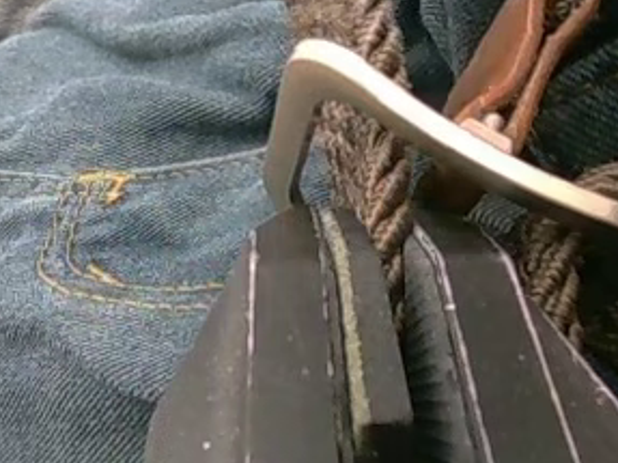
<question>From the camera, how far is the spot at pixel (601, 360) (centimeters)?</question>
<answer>9.4 centimeters.</answer>
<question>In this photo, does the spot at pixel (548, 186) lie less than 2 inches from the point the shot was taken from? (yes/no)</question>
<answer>No.</answer>
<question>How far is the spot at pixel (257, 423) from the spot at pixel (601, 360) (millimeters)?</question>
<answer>49 millimeters.</answer>
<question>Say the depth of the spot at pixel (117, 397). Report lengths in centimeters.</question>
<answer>13.8 centimeters.</answer>
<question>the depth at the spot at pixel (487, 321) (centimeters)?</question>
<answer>6.8 centimeters.</answer>
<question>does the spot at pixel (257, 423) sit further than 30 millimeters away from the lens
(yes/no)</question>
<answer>Yes.</answer>
